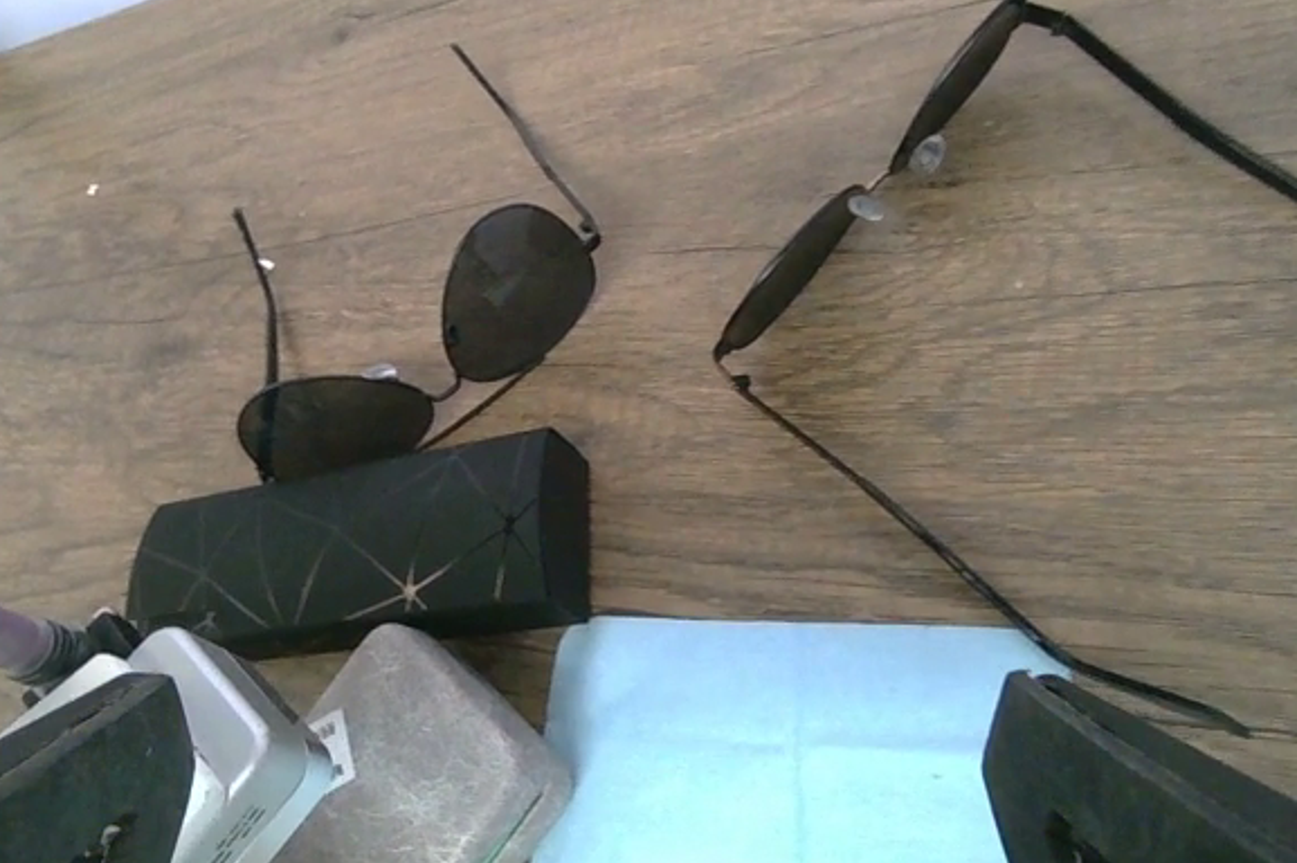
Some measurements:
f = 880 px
width of the black case in scene (centimetres): 5.2
real distance the black case seen at (x=459, y=538) to the light blue cloth seen at (x=781, y=796) (centimetres): 10.9
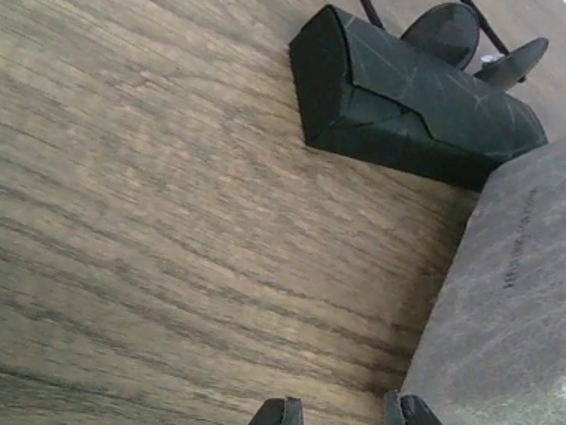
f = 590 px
real distance the black case seen at (x=383, y=102) to the grey case seen at (x=516, y=348) (centimetres): 11.6
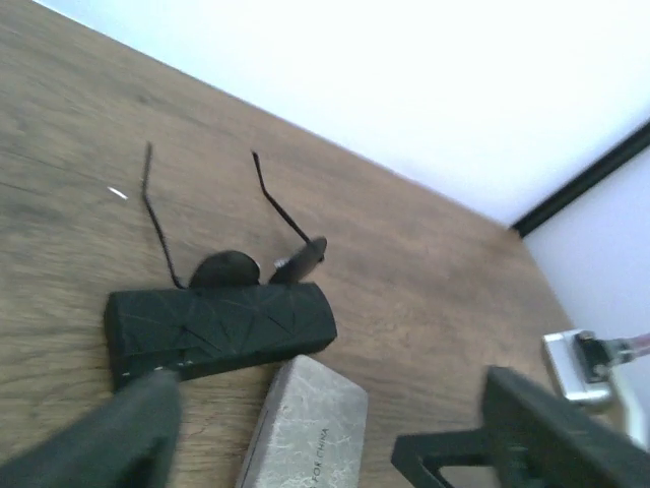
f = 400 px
real distance the black case seen at (x=193, y=332) to the grey case seen at (x=308, y=436) (centimetres): 9.6
